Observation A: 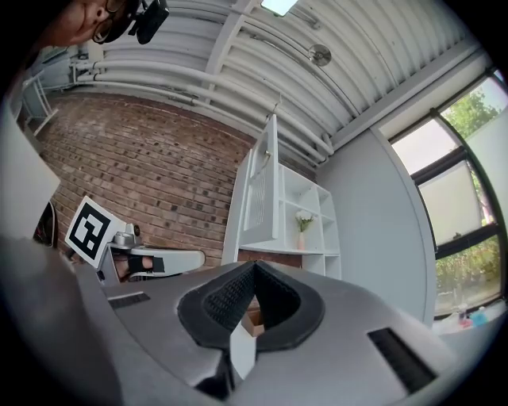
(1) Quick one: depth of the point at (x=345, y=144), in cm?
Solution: 145.0cm
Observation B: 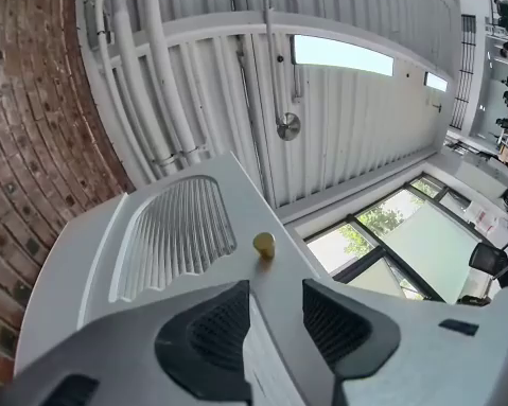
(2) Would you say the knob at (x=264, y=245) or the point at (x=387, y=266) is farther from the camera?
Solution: The point at (x=387, y=266)
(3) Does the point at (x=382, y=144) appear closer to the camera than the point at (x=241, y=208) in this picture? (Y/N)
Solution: N
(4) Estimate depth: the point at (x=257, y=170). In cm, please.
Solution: 166.2cm
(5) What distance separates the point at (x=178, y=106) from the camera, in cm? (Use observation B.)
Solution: 78.0cm
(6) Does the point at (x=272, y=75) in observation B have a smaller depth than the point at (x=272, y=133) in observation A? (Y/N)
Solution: N
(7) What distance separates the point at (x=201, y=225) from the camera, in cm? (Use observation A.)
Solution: 77.4cm
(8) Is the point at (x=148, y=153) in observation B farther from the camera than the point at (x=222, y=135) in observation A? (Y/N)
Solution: N
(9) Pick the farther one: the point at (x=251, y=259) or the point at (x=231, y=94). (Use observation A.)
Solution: The point at (x=231, y=94)
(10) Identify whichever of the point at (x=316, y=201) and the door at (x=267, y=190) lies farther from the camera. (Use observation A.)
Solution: The point at (x=316, y=201)
